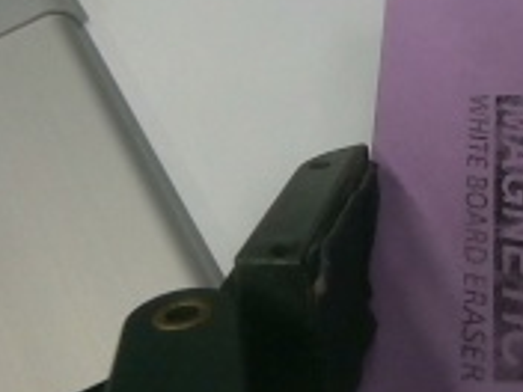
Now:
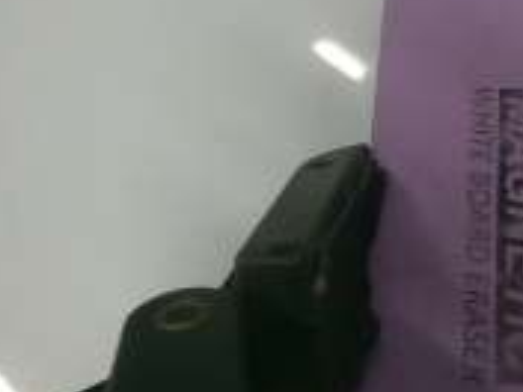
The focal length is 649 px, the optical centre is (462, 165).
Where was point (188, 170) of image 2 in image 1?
out of view
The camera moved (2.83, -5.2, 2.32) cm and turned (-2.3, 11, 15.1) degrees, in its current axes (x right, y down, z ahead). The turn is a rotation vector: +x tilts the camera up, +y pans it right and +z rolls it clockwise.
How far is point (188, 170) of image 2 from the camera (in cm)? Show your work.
In image 1: out of view, so can't triangulate
Depth ≈ 13.3 cm
